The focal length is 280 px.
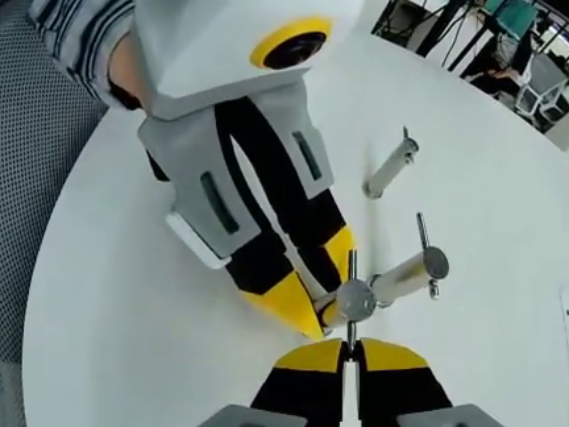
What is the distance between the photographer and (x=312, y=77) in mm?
291

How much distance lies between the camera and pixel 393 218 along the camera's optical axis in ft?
0.72

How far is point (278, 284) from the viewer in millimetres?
118

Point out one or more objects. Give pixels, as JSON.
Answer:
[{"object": "thin cotter pin", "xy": [352, 268]}]

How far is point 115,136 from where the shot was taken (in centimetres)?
19.8

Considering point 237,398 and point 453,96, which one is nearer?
point 237,398

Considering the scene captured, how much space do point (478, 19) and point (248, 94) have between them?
1.93 m

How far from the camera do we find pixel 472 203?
0.844 ft

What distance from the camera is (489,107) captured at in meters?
0.41

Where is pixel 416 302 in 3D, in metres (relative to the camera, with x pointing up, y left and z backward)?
(-0.069, -0.099, -0.188)

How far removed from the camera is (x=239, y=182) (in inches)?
4.53

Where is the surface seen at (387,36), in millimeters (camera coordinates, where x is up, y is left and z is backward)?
(1539, -813, -1921)

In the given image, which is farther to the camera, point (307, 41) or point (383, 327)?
point (383, 327)

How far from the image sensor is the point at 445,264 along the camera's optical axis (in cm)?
13.1

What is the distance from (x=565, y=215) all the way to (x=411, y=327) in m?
0.48

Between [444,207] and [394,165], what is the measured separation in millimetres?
98

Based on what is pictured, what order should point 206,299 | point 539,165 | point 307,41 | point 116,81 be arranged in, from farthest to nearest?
point 539,165 → point 206,299 → point 116,81 → point 307,41
